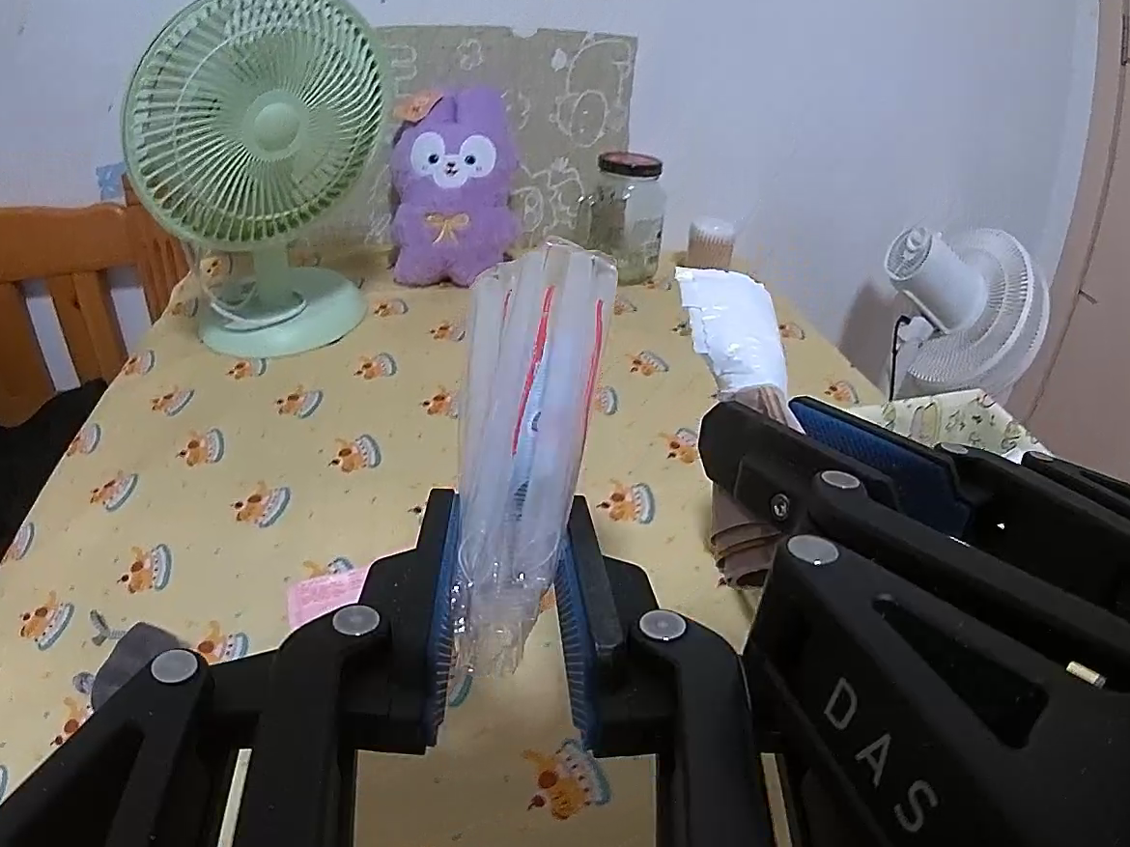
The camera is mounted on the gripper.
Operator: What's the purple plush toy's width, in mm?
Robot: 123 mm
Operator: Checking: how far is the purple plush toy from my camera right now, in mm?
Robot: 603 mm
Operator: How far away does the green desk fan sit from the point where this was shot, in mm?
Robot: 365 mm
